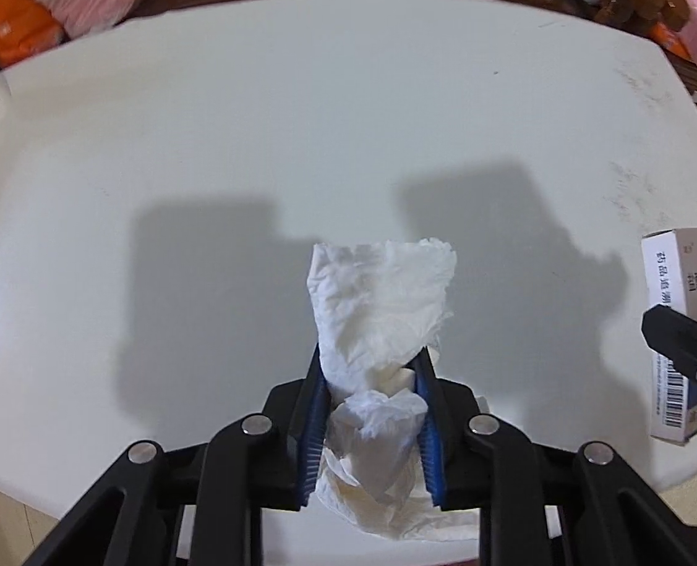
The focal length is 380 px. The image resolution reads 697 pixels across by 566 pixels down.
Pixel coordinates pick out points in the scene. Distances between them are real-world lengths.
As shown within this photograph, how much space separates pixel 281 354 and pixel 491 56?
29.4 cm

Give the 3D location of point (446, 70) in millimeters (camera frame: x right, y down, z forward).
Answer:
(78, -172, 265)

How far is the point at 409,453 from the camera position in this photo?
87 mm

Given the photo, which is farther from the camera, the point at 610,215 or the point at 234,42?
the point at 234,42

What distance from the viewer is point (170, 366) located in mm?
203

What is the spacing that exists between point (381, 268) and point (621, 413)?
21.2cm

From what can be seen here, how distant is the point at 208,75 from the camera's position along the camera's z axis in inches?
10.47

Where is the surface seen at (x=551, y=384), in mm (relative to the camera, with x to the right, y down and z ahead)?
(119, 62, 197)

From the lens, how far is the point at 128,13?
58.9cm

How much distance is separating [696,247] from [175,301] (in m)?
0.264

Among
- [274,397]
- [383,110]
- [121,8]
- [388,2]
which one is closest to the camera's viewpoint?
[274,397]

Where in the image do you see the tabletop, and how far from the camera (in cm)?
(313, 120), 24.9 cm

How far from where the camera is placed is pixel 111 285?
8.51 inches

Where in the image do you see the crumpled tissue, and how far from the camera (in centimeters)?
[381, 299], 9.7 centimeters

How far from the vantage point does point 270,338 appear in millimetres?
208

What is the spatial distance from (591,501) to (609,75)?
15.61 inches

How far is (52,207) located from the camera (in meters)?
0.233

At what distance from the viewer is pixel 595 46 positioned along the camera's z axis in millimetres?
284

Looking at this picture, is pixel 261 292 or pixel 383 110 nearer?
pixel 261 292
